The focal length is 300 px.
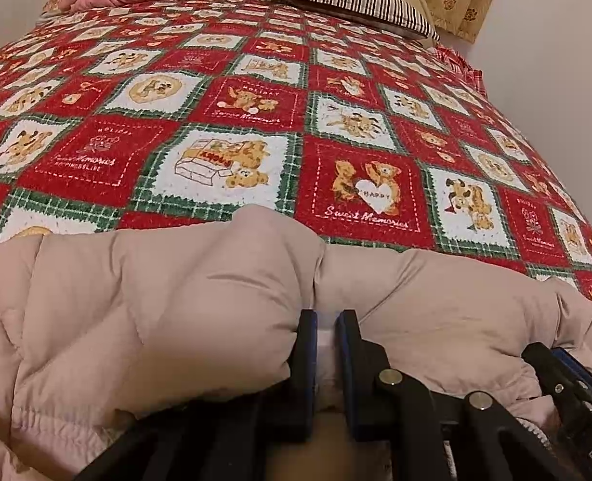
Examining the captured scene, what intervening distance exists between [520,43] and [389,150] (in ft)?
5.77

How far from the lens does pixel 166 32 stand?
1.220ft

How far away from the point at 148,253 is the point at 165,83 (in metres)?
0.21

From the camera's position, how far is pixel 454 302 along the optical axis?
4.77 inches

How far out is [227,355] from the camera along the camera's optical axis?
74mm

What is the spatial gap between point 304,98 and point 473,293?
0.760 feet

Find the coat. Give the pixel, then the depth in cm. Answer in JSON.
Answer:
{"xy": [127, 296], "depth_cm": 9.9}

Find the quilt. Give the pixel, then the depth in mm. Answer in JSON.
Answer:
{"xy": [233, 113], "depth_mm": 221}

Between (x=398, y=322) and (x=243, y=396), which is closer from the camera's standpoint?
(x=243, y=396)

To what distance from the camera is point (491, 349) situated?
0.339 ft

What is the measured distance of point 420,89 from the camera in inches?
15.93

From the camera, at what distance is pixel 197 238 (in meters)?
0.12

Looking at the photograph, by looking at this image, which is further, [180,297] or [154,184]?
[154,184]

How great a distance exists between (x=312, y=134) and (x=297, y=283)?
14.7 cm

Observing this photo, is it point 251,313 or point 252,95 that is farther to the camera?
point 252,95

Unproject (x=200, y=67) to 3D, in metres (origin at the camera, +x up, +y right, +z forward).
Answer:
(0.187, -0.107, 0.271)

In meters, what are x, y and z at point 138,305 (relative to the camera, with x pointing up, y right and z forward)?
(-0.024, -0.059, 0.098)

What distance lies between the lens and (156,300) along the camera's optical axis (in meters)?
0.10

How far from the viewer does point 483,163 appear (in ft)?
0.94
